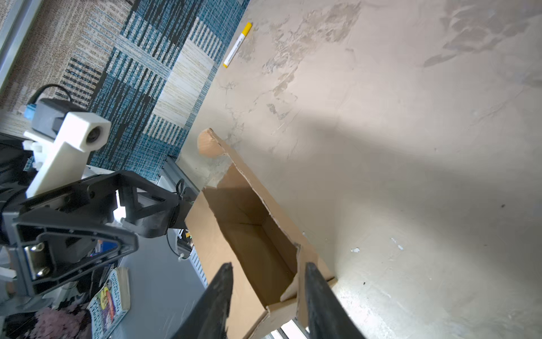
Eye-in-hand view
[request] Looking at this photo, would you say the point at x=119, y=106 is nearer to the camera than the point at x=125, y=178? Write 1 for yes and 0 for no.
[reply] 0
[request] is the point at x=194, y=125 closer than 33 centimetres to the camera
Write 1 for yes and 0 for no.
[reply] 0
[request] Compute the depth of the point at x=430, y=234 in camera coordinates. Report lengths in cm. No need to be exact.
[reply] Approximately 22 centimetres.
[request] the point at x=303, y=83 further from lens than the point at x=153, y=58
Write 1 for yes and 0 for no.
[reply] 0
